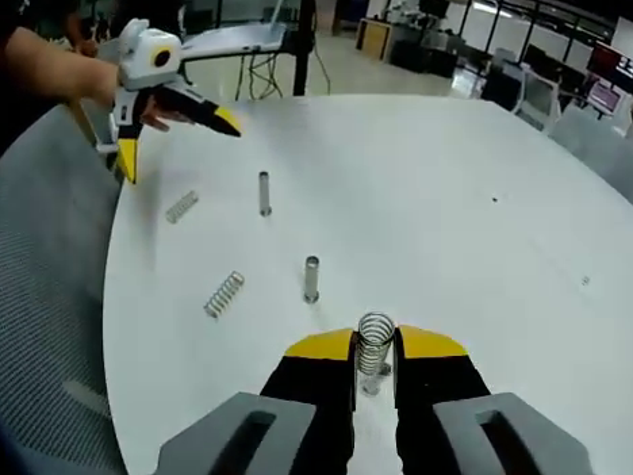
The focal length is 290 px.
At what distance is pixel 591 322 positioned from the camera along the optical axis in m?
0.239

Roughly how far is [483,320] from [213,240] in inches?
12.44

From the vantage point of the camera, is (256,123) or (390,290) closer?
(390,290)

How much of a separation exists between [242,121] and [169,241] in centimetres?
33.6

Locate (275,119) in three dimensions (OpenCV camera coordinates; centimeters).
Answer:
(-9.3, -24.1, 56.0)

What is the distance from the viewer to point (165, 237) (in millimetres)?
319

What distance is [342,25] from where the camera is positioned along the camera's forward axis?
493.6 cm

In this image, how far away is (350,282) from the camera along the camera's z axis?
0.297 metres

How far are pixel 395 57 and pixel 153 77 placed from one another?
5340 millimetres

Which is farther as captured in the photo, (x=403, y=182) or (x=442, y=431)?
(x=403, y=182)

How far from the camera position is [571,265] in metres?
0.314

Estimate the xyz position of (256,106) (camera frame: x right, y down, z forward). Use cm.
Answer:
(-15.1, -29.9, 61.2)

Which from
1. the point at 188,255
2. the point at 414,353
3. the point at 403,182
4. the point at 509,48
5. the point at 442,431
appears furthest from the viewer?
the point at 509,48

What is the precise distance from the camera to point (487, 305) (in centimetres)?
27.6

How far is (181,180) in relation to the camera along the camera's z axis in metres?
0.397

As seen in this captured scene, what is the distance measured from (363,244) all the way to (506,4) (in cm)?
662.2

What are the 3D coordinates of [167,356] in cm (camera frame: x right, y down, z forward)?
(-14.0, 11.1, 22.1)

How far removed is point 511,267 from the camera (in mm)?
315

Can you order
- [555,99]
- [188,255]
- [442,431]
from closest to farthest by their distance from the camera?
1. [442,431]
2. [188,255]
3. [555,99]

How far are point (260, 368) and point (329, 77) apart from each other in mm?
3861

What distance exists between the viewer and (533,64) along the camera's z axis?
291.3 cm

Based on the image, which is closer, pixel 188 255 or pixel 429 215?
pixel 188 255

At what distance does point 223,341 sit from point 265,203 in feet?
0.574
